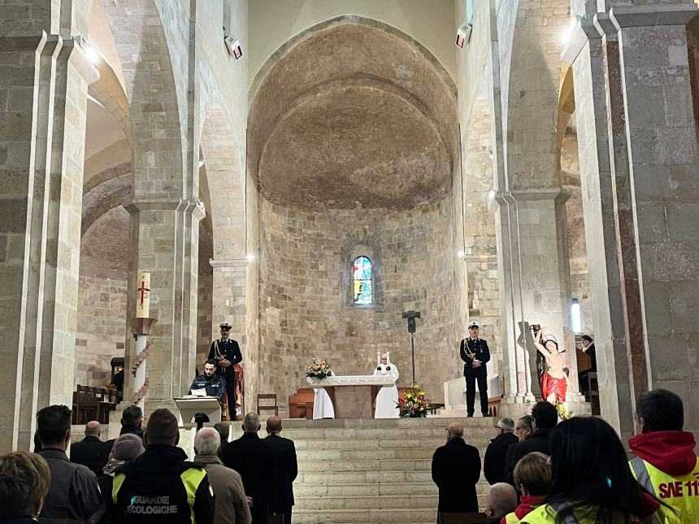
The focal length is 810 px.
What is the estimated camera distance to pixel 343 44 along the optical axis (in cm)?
2017

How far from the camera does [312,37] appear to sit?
19500 millimetres

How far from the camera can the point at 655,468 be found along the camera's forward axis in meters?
2.99

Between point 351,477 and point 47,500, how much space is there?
6.96m

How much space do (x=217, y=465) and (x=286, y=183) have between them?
1858 cm

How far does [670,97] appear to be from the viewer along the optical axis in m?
6.98

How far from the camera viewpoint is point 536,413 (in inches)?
189

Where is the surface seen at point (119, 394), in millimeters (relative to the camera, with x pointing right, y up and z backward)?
(-4588, -2638, -16031)

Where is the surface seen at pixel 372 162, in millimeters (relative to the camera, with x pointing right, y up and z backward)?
(661, 2852, -22969)

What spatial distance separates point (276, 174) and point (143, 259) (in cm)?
1003

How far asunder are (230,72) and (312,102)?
5010mm

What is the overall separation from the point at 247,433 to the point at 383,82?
16805 mm

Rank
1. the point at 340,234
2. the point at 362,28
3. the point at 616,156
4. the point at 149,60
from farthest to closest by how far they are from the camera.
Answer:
1. the point at 340,234
2. the point at 362,28
3. the point at 149,60
4. the point at 616,156

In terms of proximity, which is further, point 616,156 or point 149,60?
point 149,60

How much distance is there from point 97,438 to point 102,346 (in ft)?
55.0

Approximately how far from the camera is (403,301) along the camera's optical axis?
22641 mm

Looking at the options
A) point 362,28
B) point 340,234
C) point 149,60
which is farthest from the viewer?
point 340,234

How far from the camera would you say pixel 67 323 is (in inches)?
287

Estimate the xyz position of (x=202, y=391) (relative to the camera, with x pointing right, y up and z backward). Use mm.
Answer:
(-1896, -1670, -10406)

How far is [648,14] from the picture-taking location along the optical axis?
7047 mm

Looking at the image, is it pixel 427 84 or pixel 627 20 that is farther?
pixel 427 84

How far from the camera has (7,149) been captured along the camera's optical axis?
7.18 m

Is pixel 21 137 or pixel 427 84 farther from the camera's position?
pixel 427 84
